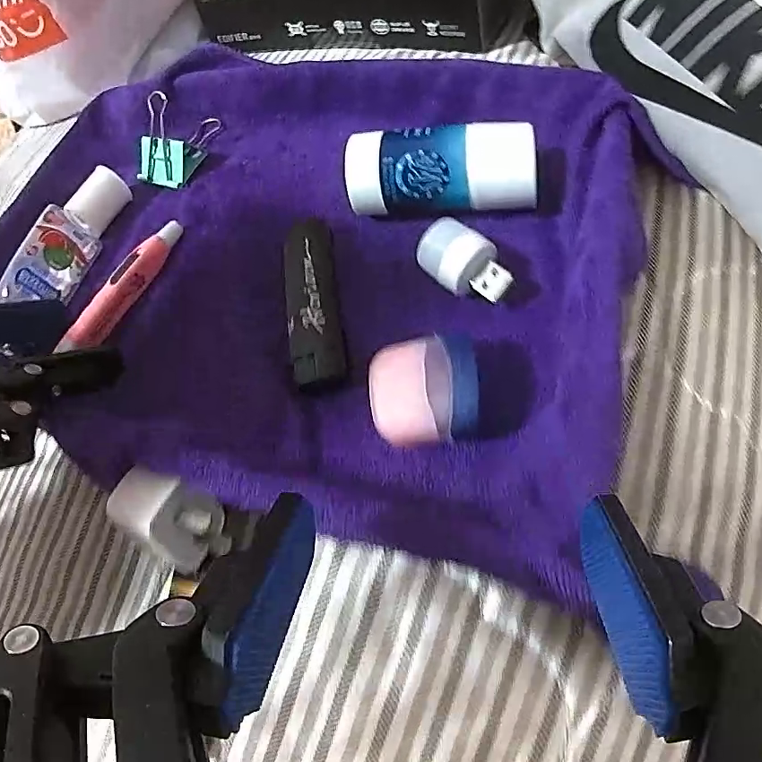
est. length of the white charger near 454,254:
3.6 centimetres
